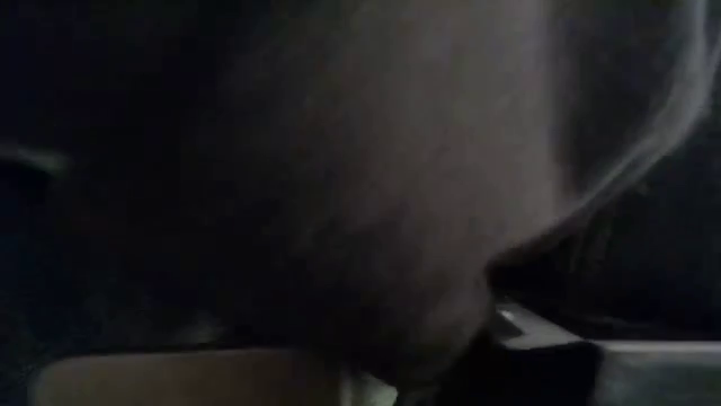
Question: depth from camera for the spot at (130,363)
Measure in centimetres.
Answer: 3.6 cm

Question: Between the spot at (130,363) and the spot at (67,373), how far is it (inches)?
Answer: 0.3 in

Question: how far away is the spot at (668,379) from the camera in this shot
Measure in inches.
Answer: 1.4 in

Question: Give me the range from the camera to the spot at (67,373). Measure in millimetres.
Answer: 36 mm

